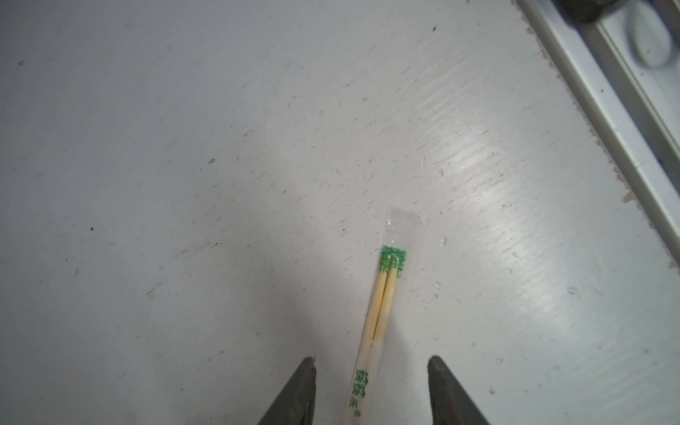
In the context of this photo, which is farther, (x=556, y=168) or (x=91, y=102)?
(x=91, y=102)

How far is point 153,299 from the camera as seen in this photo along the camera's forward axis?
0.465 feet

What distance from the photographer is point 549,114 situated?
11.6 cm

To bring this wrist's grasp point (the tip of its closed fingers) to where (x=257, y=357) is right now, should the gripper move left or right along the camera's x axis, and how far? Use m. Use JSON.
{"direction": "left", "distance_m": 0.059}

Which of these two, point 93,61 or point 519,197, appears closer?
point 519,197

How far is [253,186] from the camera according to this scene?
0.440ft

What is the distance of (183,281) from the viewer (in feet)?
0.458

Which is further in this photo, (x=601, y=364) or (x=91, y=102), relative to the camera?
(x=91, y=102)

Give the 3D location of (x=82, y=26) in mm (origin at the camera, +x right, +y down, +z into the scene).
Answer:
(-169, -114, 145)

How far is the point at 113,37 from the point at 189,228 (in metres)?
0.117

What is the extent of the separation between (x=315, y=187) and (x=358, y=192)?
0.079ft

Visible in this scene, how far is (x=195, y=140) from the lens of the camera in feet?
0.453

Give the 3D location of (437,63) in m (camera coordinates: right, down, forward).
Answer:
(0.039, -0.079, 0.122)

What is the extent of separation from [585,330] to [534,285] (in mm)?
31

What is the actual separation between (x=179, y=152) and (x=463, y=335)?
184 mm

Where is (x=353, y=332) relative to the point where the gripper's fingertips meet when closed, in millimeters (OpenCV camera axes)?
(-4, 1, 31)

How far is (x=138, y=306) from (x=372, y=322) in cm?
14.2

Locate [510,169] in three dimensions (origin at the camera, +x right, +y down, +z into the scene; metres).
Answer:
(0.074, -0.028, 0.118)

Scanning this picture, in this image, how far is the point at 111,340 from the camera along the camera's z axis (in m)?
0.145

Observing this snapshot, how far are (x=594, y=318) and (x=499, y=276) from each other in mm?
47

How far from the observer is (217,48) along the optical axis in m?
0.136

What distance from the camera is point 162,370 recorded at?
0.463ft

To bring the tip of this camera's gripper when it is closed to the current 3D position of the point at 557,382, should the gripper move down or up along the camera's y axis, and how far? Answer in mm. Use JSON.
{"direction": "down", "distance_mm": 20}

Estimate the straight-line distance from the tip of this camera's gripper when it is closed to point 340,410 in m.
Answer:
0.053

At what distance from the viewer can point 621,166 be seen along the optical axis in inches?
4.44
